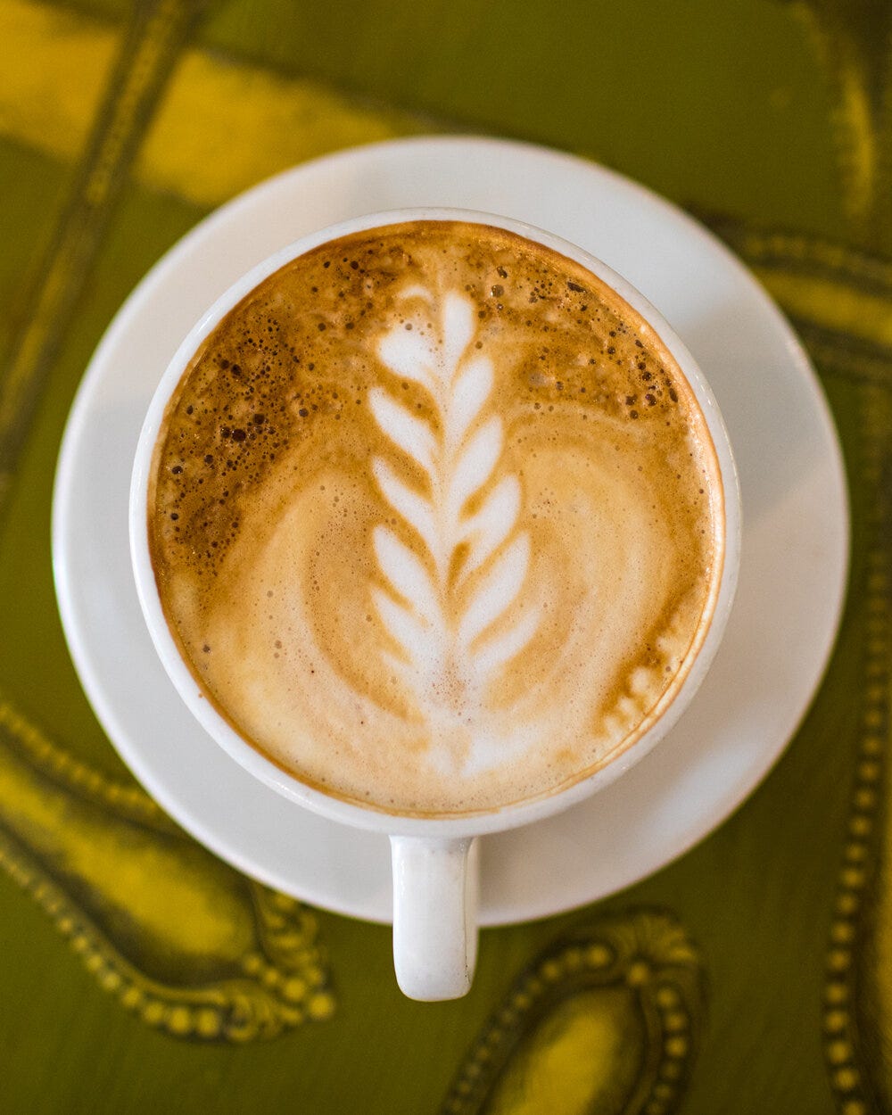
I'd like the distance from the camera to the cup handle. Give it in cm. No need to be exact.
23
Depth of the white saucer from the viewer? Give it in cm. No need to be exact.
26
Determine whether the spot at pixel <9, 427> or the spot at pixel <409, 432> is closer to the camera.
spot at pixel <409, 432>
Give me the depth of the white ceramic coffee cup. Give it in cm. No need to be exact.
23
What distance separates the white saucer at pixel <766, 584> from the cup handle at pixel <435, 915>? Give it in cm. No need to be exact.
9
